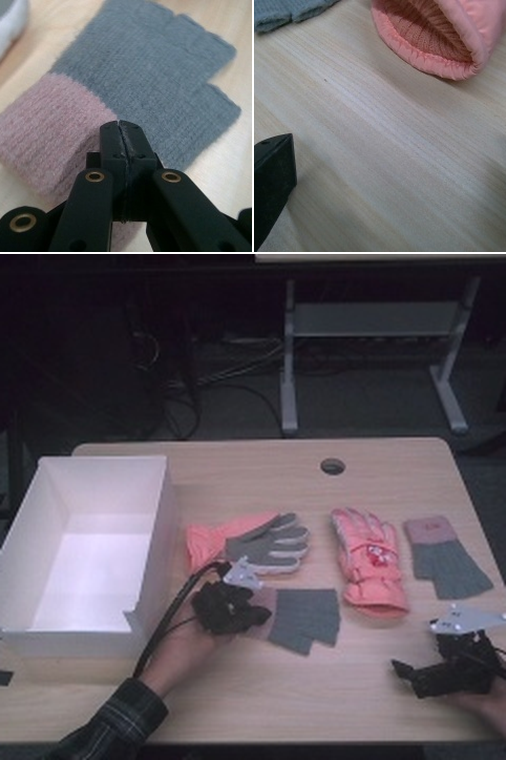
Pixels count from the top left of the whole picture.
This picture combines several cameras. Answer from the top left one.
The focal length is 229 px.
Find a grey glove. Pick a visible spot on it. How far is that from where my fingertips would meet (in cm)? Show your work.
Where the fingertips would meet: at (118, 141), depth ≈ 11.4 cm
Grey glove: at (148, 67), depth ≈ 13.6 cm
Forward = object depth - fingertip depth = 13.6 - 11.4 = 2.2 cm
Right of the fingertips ≈ 2.0 cm
Down from the fingertips ≈ -4.2 cm
Straight-line distance = √(forward² + right² + down²) = √(2.2² + 2.0² + (-4.2)²) = 5.1 cm
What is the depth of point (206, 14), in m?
0.173
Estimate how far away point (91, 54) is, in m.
0.139
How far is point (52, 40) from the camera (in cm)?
15.2
